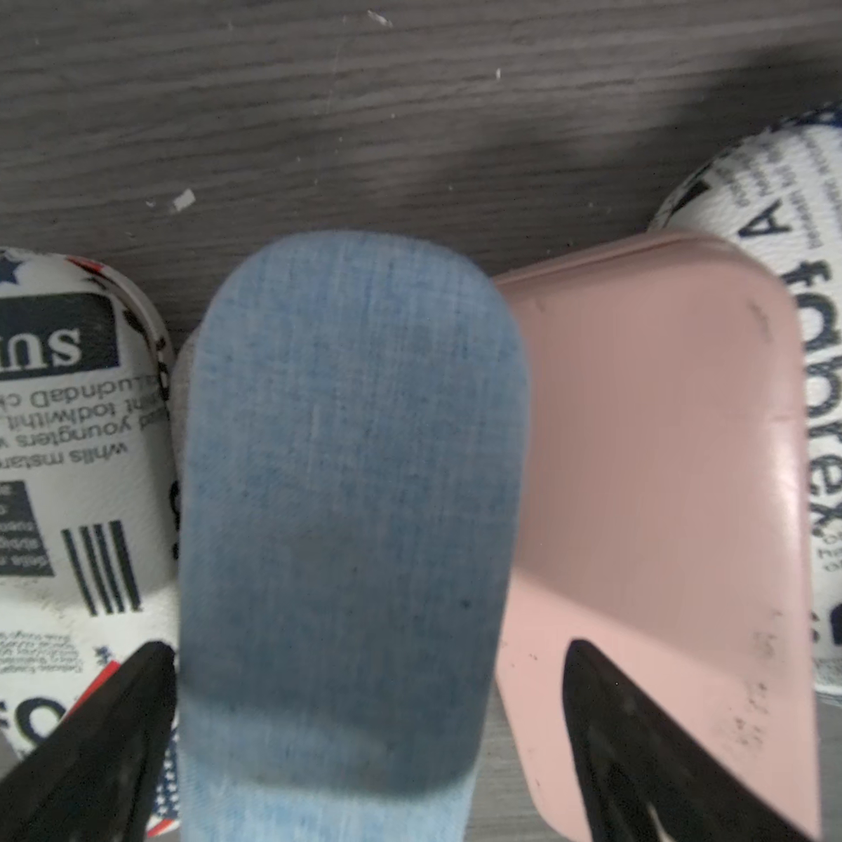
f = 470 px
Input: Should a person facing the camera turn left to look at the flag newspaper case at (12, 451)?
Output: No
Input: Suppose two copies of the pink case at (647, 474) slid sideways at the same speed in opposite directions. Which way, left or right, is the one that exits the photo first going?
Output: Right
